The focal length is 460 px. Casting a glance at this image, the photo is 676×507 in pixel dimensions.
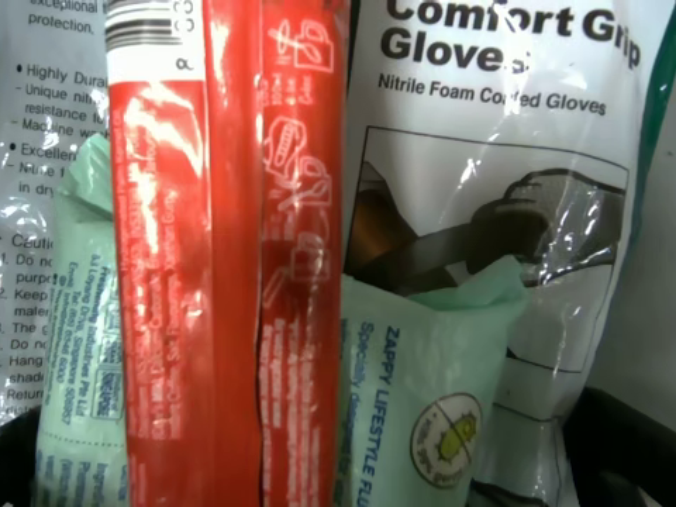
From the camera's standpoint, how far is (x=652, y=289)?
0.09 meters

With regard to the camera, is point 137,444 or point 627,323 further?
point 627,323

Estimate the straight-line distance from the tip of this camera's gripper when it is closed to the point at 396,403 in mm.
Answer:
41

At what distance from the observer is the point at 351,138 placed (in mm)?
88

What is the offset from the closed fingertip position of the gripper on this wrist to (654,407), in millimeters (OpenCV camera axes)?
(69, -2, 1)

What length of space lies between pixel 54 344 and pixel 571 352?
85 mm

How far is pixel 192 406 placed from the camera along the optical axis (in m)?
0.06

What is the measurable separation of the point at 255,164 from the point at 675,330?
92 mm

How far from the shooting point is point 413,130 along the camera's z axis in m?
0.09

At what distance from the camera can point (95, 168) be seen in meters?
0.07

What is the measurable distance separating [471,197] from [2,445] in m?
0.09

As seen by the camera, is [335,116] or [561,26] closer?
[335,116]

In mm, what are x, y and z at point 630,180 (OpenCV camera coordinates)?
(53, -13, 83)

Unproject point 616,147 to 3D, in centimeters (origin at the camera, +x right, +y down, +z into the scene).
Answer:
(4.9, -1.9, 8.2)

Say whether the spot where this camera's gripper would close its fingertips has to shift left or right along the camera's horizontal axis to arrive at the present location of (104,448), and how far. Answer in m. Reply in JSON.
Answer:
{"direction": "left", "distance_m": 0.030}

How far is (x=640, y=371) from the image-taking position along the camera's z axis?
0.312 ft

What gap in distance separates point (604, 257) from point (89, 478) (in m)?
0.09

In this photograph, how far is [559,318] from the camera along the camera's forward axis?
0.08 meters

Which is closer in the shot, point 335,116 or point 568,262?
point 335,116

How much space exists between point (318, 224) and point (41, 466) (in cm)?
5.4

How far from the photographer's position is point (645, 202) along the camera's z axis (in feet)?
0.30

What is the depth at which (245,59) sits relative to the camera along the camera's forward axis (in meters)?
0.05

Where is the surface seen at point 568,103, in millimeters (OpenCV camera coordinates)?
(40, -26, 81)

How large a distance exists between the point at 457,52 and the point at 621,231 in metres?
0.04
